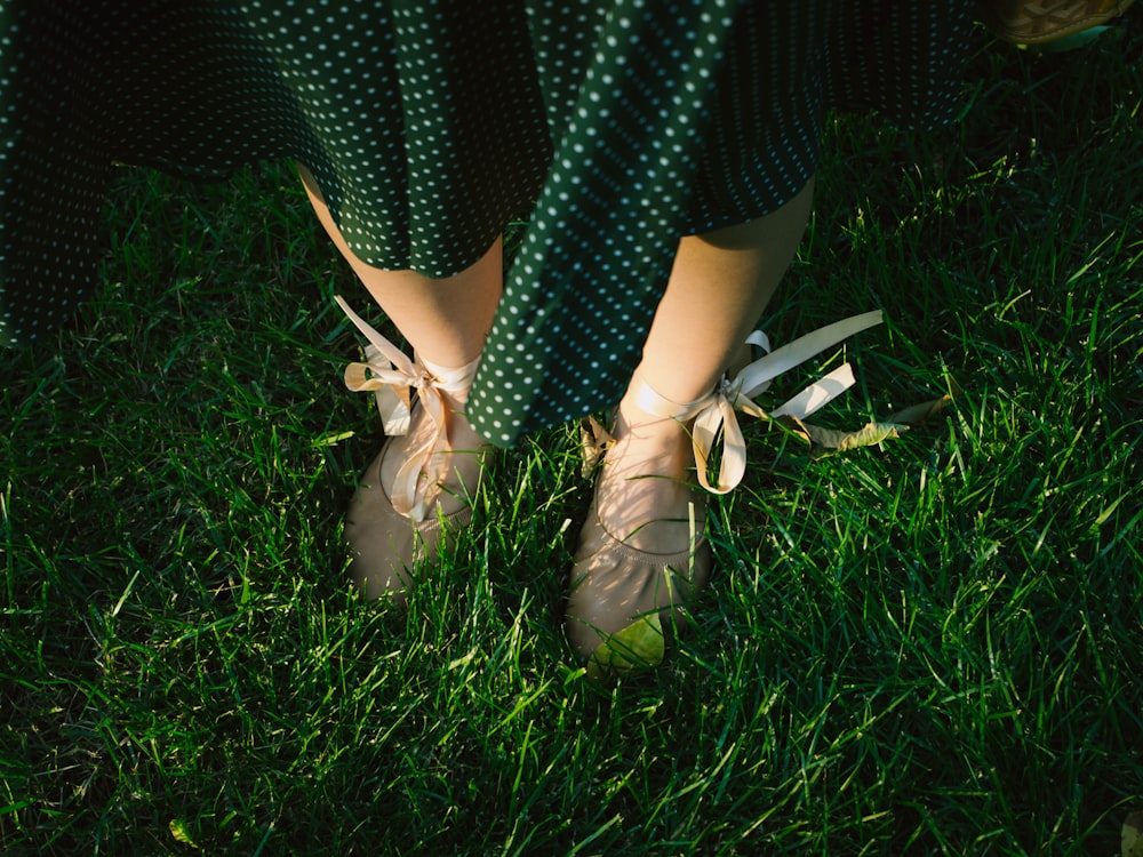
distance camera the knotted ribbon at (750,387)
Measure in centimeters. Roughly is fine.
Answer:
approximately 94cm
How far is the satin ribbon bow at (398,411) from where the picture was taken in centimeters? Roughly is fine.
Answer:
approximately 95cm
